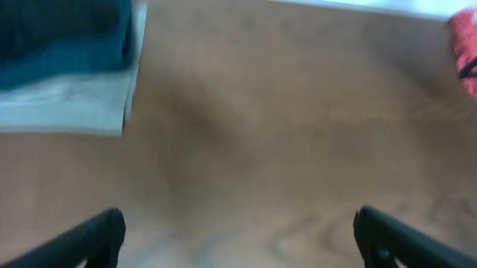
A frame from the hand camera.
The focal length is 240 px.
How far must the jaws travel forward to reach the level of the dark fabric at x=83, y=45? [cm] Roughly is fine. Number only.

31

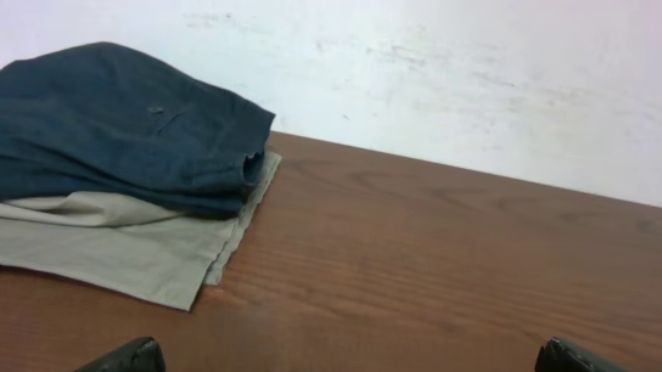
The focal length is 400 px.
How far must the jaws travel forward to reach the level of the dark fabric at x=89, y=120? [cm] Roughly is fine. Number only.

26

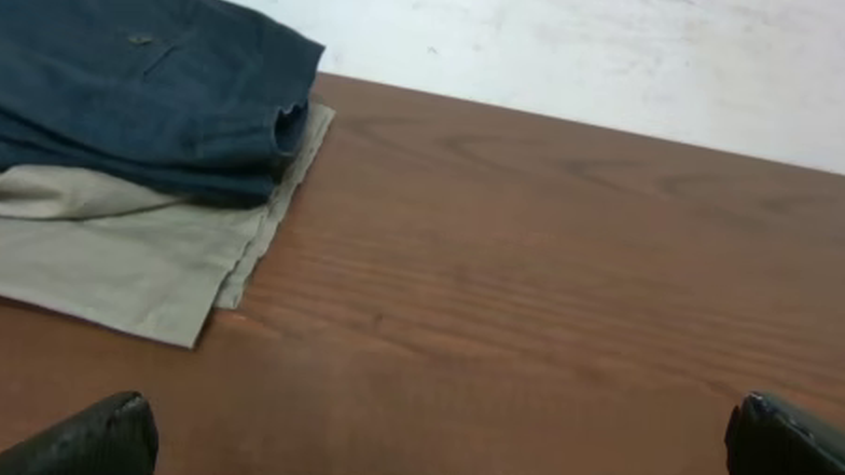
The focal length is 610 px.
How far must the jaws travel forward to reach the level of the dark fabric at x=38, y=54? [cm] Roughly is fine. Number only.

26

